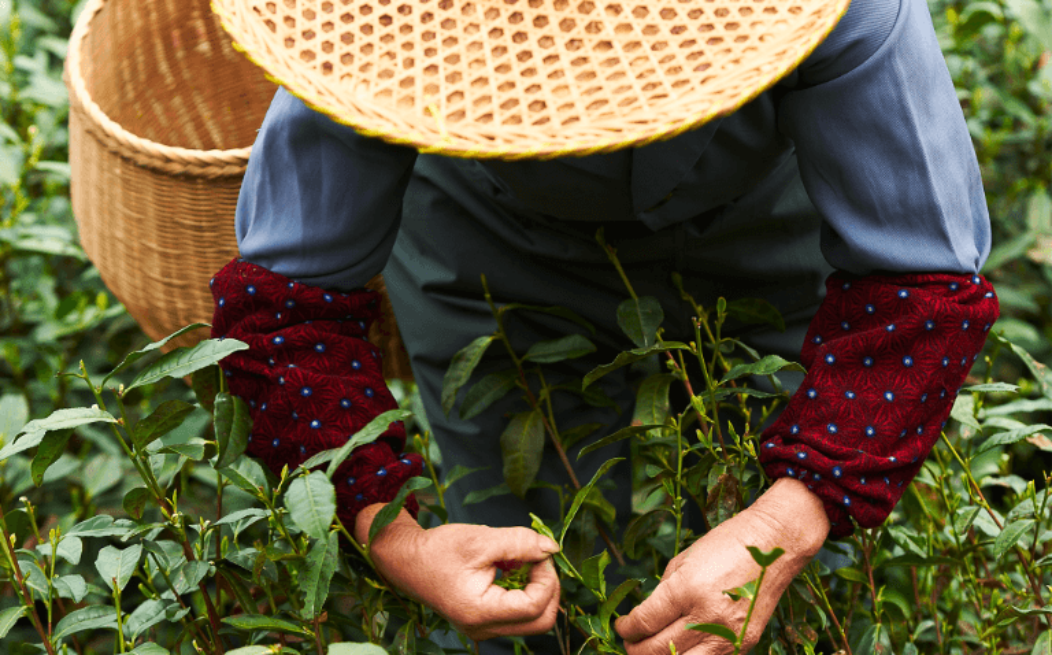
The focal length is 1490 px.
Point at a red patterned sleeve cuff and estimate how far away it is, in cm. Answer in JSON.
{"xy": [311, 380], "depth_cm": 118.9}
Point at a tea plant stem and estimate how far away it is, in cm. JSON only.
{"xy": [543, 417], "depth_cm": 137.3}
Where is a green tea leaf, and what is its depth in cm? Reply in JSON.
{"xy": [186, 361], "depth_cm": 113.9}
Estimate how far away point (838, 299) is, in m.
1.200
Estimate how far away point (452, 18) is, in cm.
95.2
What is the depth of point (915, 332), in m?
1.139
